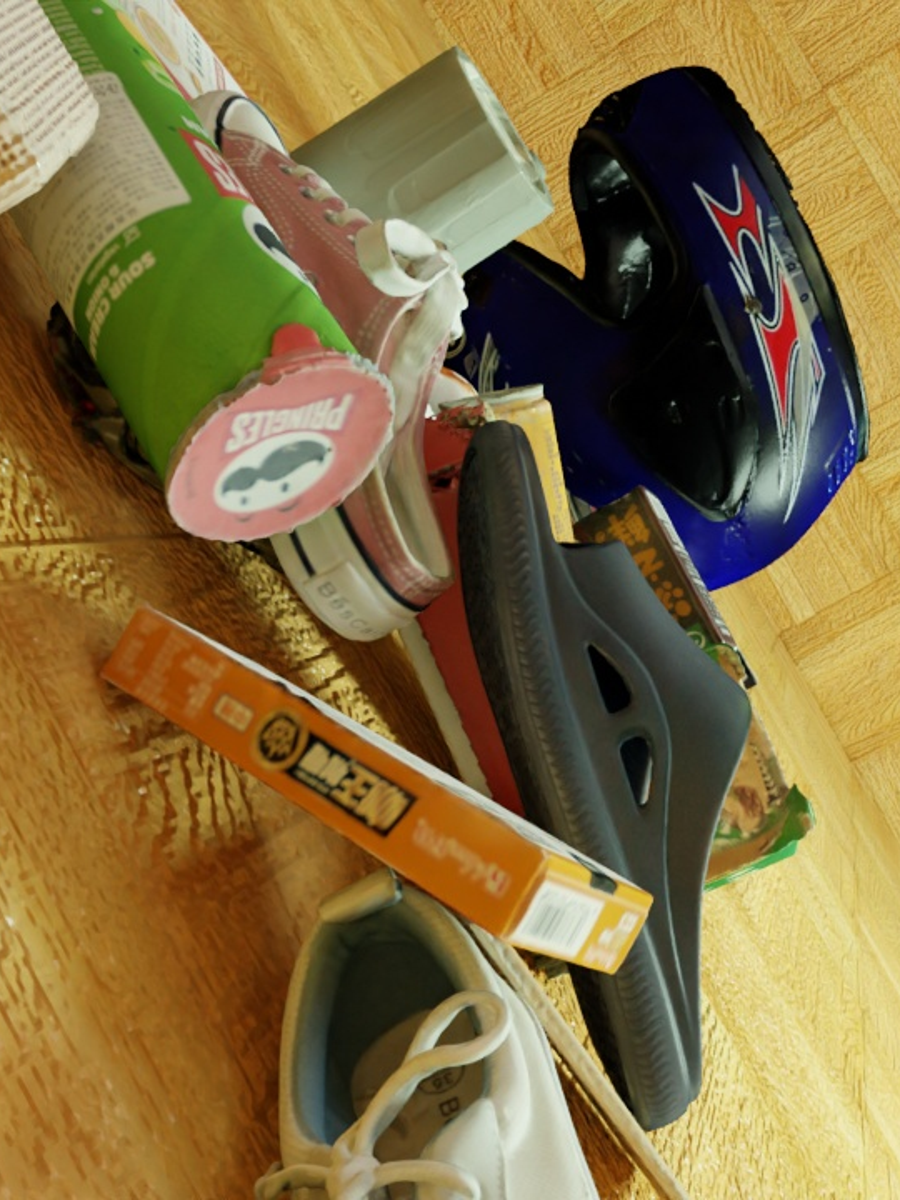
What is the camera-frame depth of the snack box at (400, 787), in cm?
42.4
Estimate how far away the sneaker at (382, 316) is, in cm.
54.2
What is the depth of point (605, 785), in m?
0.518
